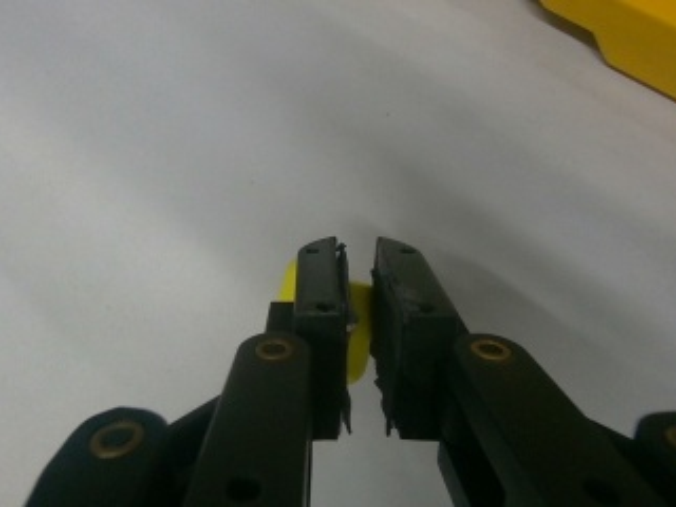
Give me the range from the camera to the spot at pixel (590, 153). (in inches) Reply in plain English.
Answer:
The estimated depth of the spot at pixel (590, 153) from the camera is 5.7 inches.
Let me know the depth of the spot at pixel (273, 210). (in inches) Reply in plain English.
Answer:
From where the picture was taken, the spot at pixel (273, 210) is about 5.8 inches away.
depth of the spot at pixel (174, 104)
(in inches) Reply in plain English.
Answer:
In this image, the depth of the spot at pixel (174, 104) is roughly 6.1 inches.
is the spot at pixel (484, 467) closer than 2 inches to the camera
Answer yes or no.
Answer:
No.
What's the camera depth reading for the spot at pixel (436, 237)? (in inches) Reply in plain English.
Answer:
In this image, the depth of the spot at pixel (436, 237) is roughly 5.6 inches.
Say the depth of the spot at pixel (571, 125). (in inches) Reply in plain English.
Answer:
The spot at pixel (571, 125) lies at roughly 5.8 inches from the camera.
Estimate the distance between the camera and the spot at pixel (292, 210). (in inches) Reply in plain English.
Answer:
From the viewpoint of this photo, the spot at pixel (292, 210) is 5.8 inches away.
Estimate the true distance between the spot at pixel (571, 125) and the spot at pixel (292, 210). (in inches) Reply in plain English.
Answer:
The actual distance between the spot at pixel (571, 125) and the spot at pixel (292, 210) is close to 3.6 inches.
